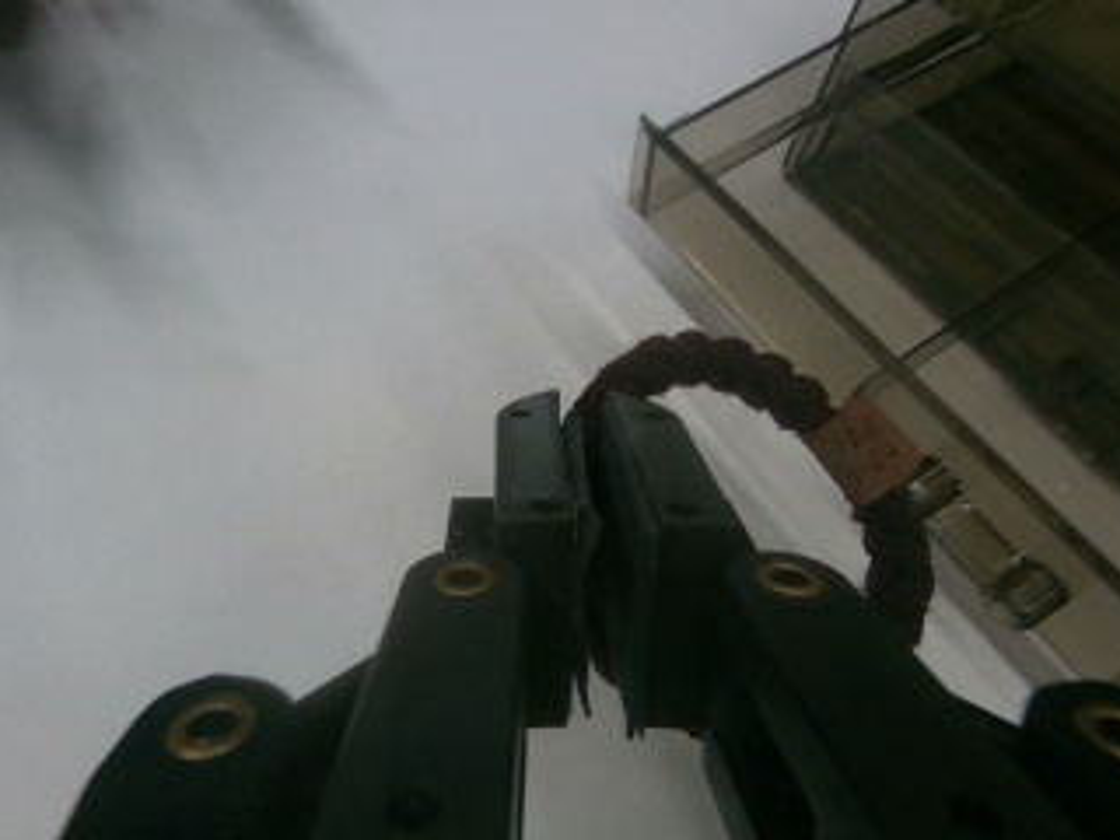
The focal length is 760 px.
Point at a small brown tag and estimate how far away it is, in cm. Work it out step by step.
Pixel: (866, 449)
Endpoints: (838, 417), (894, 488)
Apparent size = √((894 - 838)² + (488 - 417)²) = 90 px
Actual size ≈ 1.1 cm
Depth = focal length · actual size / apparent size = 760 · 1.1 / 90 = 9.3 cm
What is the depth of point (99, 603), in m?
0.179
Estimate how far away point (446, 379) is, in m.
0.211
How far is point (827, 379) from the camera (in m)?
0.167
